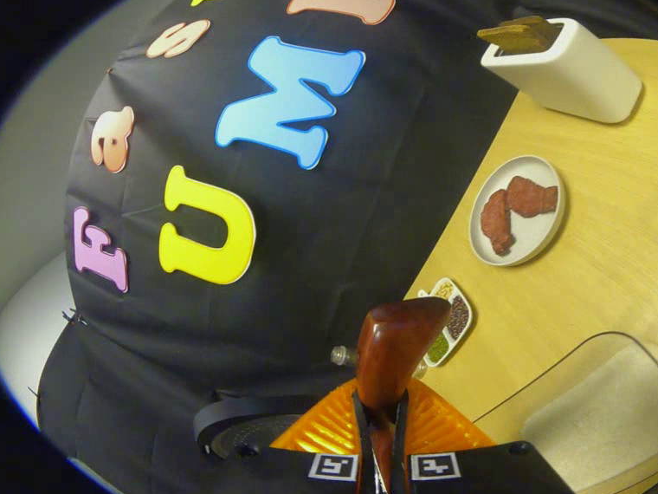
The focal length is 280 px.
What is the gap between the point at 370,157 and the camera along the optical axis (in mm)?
670

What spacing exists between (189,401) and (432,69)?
1637 mm

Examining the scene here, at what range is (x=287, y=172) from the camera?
2.286 ft

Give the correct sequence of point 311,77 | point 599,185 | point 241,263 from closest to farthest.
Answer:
point 599,185
point 311,77
point 241,263

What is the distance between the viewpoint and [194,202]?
722 millimetres

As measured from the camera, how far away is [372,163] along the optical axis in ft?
2.213

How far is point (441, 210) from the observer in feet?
2.314

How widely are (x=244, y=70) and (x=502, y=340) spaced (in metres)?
0.911

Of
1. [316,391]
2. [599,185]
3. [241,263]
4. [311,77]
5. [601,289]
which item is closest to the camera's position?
[601,289]

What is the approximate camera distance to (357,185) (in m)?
0.699

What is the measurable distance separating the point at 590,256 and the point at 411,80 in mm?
627

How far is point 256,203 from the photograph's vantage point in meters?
0.727

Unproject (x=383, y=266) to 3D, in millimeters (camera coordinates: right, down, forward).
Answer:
(153, 62, 773)

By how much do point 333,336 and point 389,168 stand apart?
1.950 ft

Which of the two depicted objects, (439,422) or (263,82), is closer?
(439,422)

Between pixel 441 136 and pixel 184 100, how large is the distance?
74.6cm

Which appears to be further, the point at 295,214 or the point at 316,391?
the point at 316,391

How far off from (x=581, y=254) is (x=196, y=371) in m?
1.256

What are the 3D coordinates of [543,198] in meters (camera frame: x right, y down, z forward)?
(0.315, -0.088, 0.324)

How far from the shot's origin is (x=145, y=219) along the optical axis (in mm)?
752

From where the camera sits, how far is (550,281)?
0.950 feet

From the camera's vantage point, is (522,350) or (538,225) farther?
(538,225)

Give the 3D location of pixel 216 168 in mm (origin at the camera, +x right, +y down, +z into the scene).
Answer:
(-318, -241, 699)
